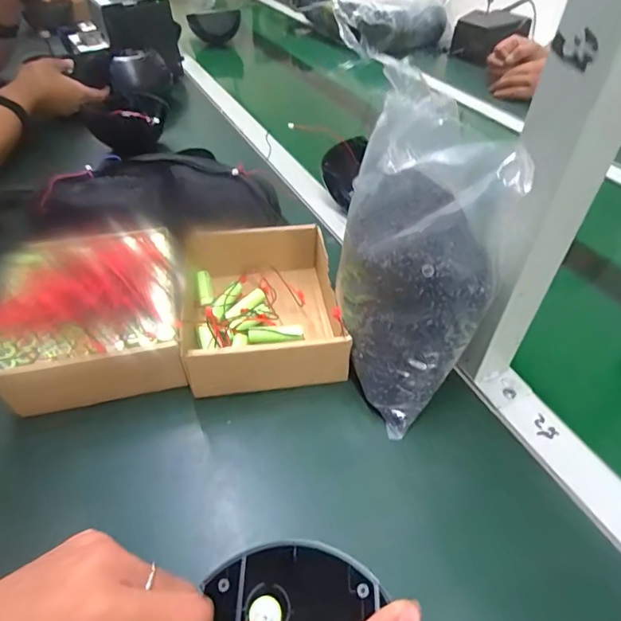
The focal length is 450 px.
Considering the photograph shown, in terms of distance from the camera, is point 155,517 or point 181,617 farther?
point 155,517

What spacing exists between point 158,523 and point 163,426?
0.249 ft

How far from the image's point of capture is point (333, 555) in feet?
0.72

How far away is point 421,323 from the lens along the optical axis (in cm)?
31.1

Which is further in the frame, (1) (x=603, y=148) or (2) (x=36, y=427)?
(2) (x=36, y=427)

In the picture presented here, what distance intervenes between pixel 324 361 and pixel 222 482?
0.12 m

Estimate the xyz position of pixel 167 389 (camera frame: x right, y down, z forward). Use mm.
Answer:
(-118, 65, 375)

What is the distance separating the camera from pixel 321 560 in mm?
219

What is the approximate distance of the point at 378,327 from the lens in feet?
1.09

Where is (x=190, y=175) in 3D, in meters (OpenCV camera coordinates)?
(-0.135, -0.152, 0.513)

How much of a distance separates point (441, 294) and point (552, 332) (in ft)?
0.92

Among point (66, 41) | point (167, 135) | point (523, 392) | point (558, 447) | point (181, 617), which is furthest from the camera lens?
point (66, 41)

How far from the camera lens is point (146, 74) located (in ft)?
2.67

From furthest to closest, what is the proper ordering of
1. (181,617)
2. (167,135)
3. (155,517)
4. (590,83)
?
1. (167,135)
2. (155,517)
3. (590,83)
4. (181,617)

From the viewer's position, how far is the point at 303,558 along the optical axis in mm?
220

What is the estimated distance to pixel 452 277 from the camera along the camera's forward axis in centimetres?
28.6

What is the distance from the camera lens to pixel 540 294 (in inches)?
13.23

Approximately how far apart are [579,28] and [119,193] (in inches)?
17.97

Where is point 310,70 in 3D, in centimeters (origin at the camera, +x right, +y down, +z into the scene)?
(-0.1, -71.1, 134.6)

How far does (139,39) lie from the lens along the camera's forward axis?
0.92m

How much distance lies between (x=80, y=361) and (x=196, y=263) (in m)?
0.17

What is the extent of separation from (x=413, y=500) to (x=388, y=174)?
0.23 metres

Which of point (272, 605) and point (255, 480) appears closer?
point (272, 605)
